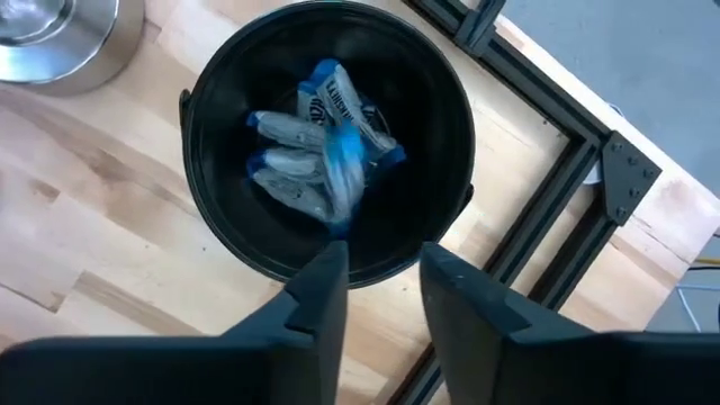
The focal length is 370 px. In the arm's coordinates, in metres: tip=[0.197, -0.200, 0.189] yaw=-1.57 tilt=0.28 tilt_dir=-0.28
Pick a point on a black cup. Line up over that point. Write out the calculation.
Black cup: at (327, 146)
Going straight down, the gripper lands at: (356, 206)
Error right in the picture ≈ -0.020 m
Error up in the picture ≈ 0.041 m
Picture right, in the arm's axes = (cos(yaw), sin(yaw)) = (cos(-1.57), sin(-1.57)) = (0.001, -1.000)
Picture up, in the arm's axes = (-sin(yaw), cos(yaw)) = (1.000, 0.001)
Move = error right × picture right + error up × picture up = -0.020 × (0.001, -1.000) + 0.041 × (1.000, 0.001) = (0.041, 0.020) m
New position = tip + move = (0.197, -0.200) + (0.041, 0.020) = (0.238, -0.180) m
Length of the move = √(0.041² + 0.020²) = 0.046 m
Lined up before moving (within 0.02 m)? 0.046 ≥ 0.02, so no
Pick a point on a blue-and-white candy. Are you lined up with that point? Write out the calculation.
Blue-and-white candy: at (338, 170)
Going straight down, the gripper lands at: (356, 206)
Error right in the picture ≈ -0.013 m
Error up in the picture ≈ 0.026 m
Picture right, in the arm's axes = (cos(yaw), sin(yaw)) = (cos(-1.57), sin(-1.57)) = (0.001, -1.000)
Picture up, in the arm's axes = (-sin(yaw), cos(yaw)) = (1.000, 0.001)
Move = error right × picture right + error up × picture up = -0.013 × (0.001, -1.000) + 0.026 × (1.000, 0.001) = (0.026, 0.013) m
New position = tip + move = (0.197, -0.200) + (0.026, 0.013) = (0.223, -0.187) m
Length of the move = √(0.026² + 0.013²) = 0.029 m
Lined up (within 0.02 m)? 0.029 ≥ 0.02, so no
